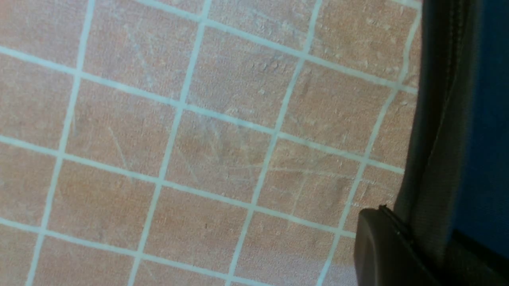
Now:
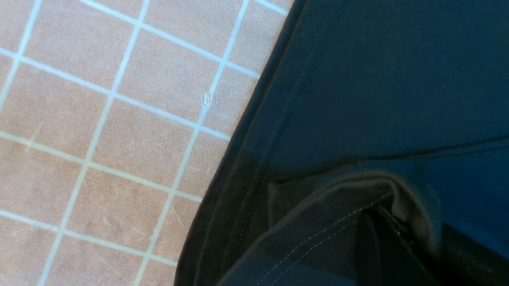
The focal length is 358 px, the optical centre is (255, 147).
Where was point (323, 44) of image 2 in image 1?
out of view
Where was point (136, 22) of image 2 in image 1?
out of view
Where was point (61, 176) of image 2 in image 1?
out of view
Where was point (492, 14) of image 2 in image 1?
out of view
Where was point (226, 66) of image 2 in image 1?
out of view
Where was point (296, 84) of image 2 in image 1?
out of view
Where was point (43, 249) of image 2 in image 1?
out of view
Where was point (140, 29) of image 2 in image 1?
out of view
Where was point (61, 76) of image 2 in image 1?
out of view
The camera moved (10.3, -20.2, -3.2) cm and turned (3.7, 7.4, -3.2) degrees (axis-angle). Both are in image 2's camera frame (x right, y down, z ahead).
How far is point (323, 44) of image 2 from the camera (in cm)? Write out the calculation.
Same point in image 1: out of view, so can't triangulate
Depth by eye: about 20.9 cm
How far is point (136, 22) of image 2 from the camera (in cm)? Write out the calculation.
Same point in image 1: out of view, so can't triangulate
Depth by eye: about 18.8 cm
